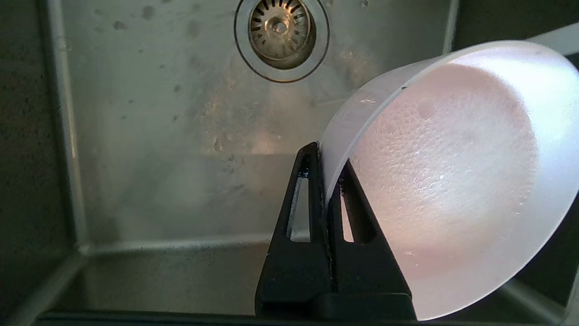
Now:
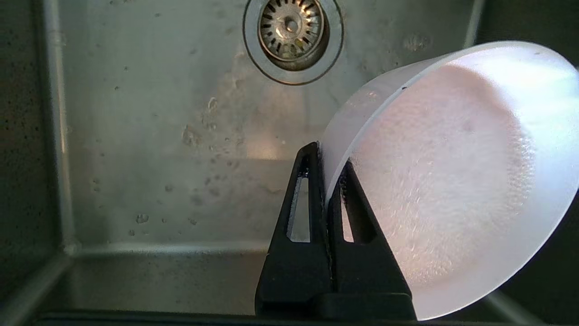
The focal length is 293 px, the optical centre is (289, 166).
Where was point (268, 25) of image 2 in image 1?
[258, 28]
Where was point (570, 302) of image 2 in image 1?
[556, 268]
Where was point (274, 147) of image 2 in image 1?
[270, 143]
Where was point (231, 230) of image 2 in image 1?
[235, 224]
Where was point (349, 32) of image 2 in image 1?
[335, 30]
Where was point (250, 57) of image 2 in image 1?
[243, 58]
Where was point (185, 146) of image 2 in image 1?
[186, 146]
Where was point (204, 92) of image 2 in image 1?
[202, 94]
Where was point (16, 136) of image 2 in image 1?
[31, 142]
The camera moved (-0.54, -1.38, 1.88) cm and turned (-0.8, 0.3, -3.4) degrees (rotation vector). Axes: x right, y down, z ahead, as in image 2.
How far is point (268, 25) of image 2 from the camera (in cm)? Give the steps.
Match in image 1: (258, 28)
Lens distortion: small
Without the rotation = (258, 28) rotated by (0.8, -0.3, 3.4) degrees = (265, 21)
Parallax in y = 21 - 25 = -4 px, too small to triangulate
Depth by eye ~ 31.5 cm
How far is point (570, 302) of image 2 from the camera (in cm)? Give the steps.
Match in image 1: (556, 268)
Lens distortion: too large to triangulate
Depth by eye ~ 27.0 cm
